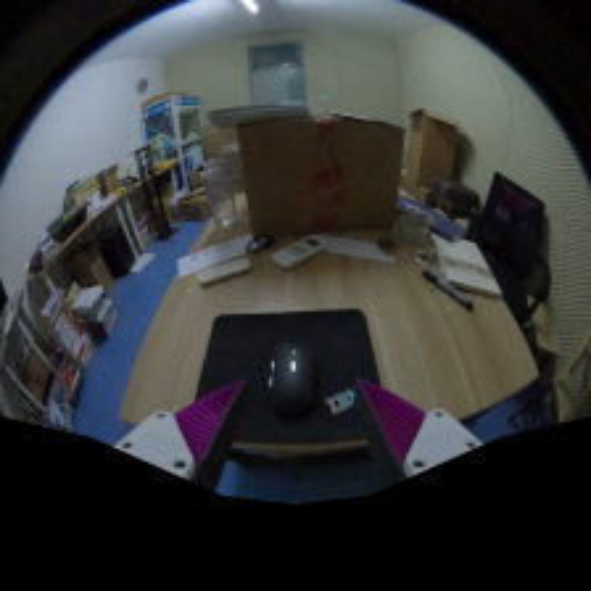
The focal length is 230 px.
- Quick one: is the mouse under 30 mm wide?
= no
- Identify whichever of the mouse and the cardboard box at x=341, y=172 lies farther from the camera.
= cardboard box
